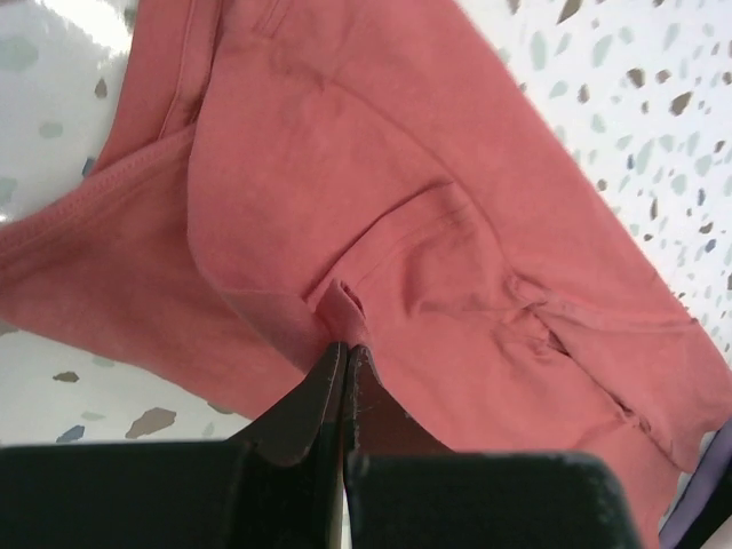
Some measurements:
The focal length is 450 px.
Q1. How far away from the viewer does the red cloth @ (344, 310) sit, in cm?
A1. 16.4 cm

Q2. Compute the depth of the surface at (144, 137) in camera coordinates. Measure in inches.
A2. 6.8 in

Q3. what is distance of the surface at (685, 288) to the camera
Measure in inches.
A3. 15.9 in

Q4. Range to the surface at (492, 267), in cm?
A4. 25.6 cm

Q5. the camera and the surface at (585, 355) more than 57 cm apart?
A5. no

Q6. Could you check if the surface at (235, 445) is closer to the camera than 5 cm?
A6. yes

